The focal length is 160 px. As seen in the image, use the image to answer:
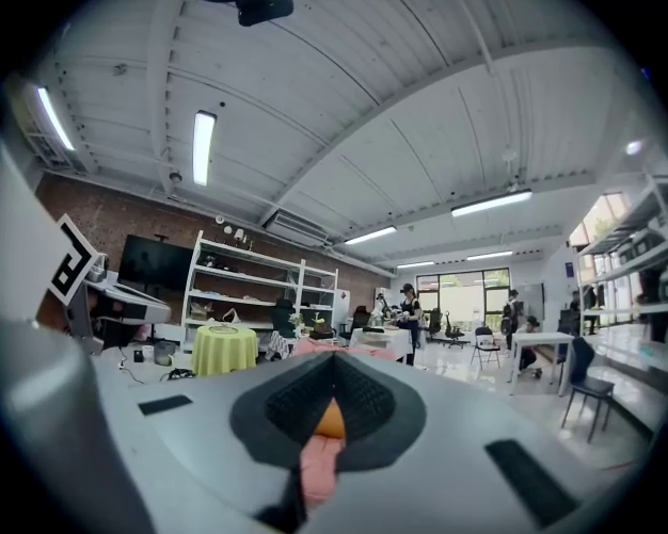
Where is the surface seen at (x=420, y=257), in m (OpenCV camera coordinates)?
(2.579, -0.292, 4.432)

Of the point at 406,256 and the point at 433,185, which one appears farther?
the point at 406,256

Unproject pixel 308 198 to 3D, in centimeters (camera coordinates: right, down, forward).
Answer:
(-44.5, -121.0, 271.8)

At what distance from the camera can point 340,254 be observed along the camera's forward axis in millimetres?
4399

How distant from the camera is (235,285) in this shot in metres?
2.891

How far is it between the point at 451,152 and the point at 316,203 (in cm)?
223.0

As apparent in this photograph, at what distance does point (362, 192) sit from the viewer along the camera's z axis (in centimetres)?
243.8

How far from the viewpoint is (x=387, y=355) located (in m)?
0.863

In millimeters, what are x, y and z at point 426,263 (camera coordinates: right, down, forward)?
(2797, -104, 4487)

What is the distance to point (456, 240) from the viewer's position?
3.518 m

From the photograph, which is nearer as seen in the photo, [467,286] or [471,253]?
[471,253]

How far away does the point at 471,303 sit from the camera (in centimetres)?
409.1

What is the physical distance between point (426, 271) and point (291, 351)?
5.290 metres

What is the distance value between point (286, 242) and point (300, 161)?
2.151 meters

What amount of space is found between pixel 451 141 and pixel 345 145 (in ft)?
3.929

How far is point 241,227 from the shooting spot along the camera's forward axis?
10.223 feet

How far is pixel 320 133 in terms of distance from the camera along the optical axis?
1.483 meters

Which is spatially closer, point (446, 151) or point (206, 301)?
point (446, 151)

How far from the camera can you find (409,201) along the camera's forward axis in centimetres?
248.2

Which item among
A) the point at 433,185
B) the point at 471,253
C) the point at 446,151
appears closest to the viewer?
the point at 446,151

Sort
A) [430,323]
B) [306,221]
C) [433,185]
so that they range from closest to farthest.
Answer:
[433,185]
[306,221]
[430,323]

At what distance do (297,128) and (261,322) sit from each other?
3.195 m

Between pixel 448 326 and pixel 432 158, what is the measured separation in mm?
4670
